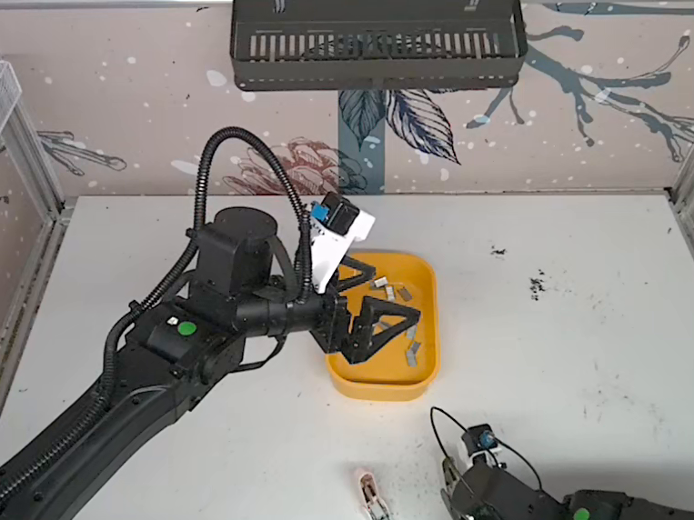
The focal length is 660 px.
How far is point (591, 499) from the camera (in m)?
0.62
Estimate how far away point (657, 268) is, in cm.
113.2
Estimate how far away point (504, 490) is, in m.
0.65
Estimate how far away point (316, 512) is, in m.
0.87
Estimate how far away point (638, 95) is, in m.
1.11
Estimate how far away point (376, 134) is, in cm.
117.8
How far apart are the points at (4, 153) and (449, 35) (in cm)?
76.5
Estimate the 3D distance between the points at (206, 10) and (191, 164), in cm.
31.6
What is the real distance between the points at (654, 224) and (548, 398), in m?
0.44
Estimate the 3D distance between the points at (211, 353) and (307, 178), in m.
0.74
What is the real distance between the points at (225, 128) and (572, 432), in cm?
67.1
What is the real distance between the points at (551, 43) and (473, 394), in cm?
56.0
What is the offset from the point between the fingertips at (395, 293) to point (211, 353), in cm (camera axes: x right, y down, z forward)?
-16.8, 4.0, -16.4
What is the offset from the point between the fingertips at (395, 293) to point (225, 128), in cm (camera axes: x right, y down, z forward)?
-16.2, -15.2, -13.7
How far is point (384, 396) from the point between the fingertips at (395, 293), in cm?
29.4
